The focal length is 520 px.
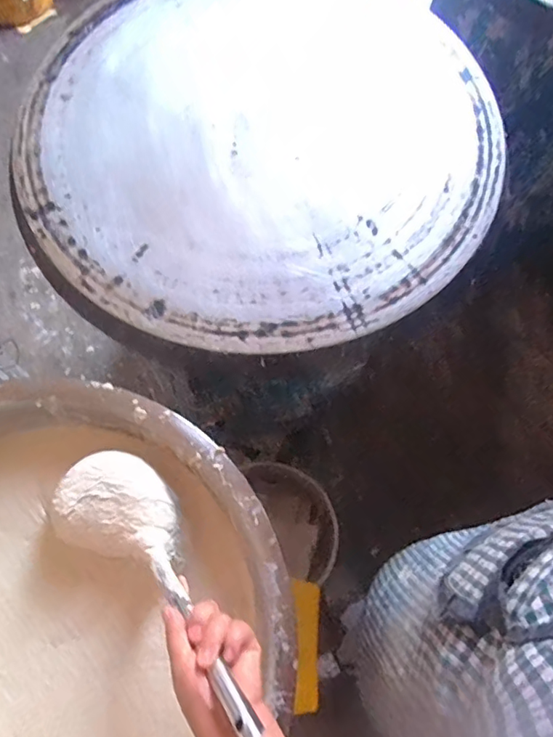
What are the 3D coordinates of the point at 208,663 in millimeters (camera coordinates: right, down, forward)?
(-56, 246, 420)

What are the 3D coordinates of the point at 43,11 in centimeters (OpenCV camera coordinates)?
(-76.7, -117.6, 172.2)

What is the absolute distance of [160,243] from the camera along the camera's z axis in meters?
0.621

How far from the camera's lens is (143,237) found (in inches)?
24.52

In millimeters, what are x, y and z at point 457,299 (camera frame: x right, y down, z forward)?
(485, -184, 1419)

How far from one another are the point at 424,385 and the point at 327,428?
29.8 cm

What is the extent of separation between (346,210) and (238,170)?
0.468 feet

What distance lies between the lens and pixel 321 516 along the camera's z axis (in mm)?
992

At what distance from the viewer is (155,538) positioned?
1.803 ft

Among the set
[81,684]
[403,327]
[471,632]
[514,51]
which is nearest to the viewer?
[471,632]

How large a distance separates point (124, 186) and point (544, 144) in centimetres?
84.5

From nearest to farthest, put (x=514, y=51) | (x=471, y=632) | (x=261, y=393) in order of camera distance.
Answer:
(x=471, y=632), (x=514, y=51), (x=261, y=393)

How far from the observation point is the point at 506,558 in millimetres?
383

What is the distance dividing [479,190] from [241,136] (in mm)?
308

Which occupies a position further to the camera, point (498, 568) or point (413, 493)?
point (413, 493)

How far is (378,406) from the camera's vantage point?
136.7 centimetres

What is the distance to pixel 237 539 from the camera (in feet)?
1.970

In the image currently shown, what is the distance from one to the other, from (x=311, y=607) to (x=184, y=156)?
61.1 cm

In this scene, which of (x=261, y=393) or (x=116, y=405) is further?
(x=261, y=393)

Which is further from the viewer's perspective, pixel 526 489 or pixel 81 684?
pixel 526 489

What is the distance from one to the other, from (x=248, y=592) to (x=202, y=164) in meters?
0.519

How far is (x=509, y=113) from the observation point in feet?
3.344

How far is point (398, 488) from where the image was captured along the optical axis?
1342 millimetres
